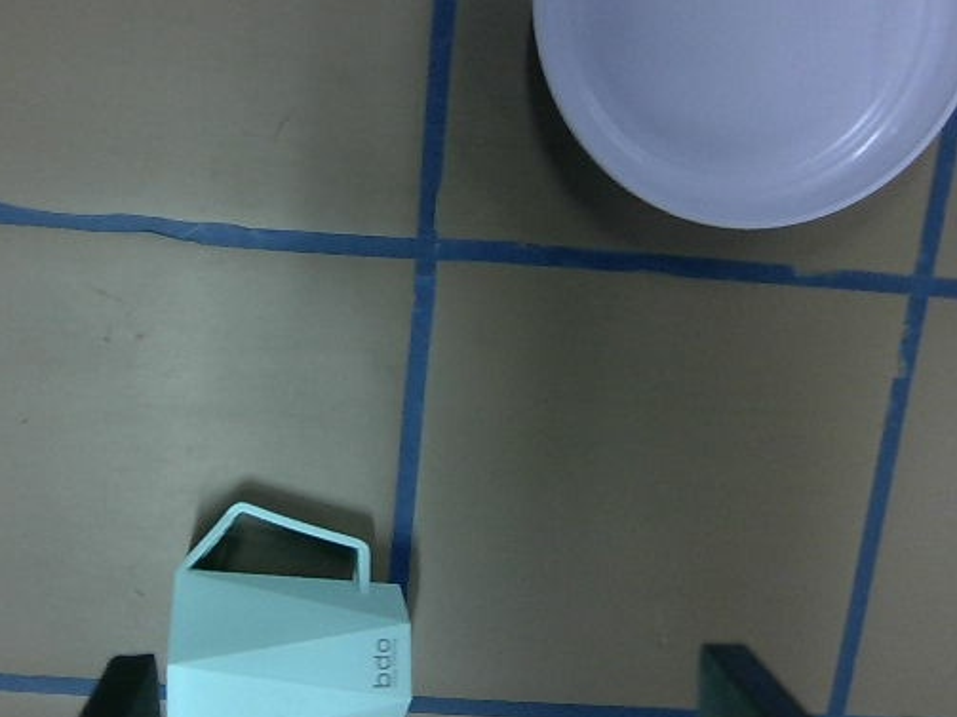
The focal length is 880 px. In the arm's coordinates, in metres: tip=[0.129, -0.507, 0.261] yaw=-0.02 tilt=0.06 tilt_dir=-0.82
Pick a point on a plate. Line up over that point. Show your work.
Plate: at (750, 54)
Where the gripper would land: (360, 385)
Offset right in the image ≈ 0.178 m
Offset up in the image ≈ 0.150 m
Image right, in the arm's axes = (cos(yaw), sin(yaw)) = (cos(-0.02), sin(-0.02)) = (1.000, -0.020)
Image up, in the arm's axes = (-sin(yaw), cos(yaw)) = (0.020, 1.000)
Move = offset right · image right + offset up · image up = 0.178 · (1.000, -0.020) + 0.150 · (0.020, 1.000) = (0.181, 0.146) m
Target = tip + move = (0.129, -0.507) + (0.181, 0.146) = (0.310, -0.361) m
Length of the move = √(0.181² + 0.146²) = 0.233 m
Lined up before the move (within 0.02 m)? 0.233 ≥ 0.02, so no
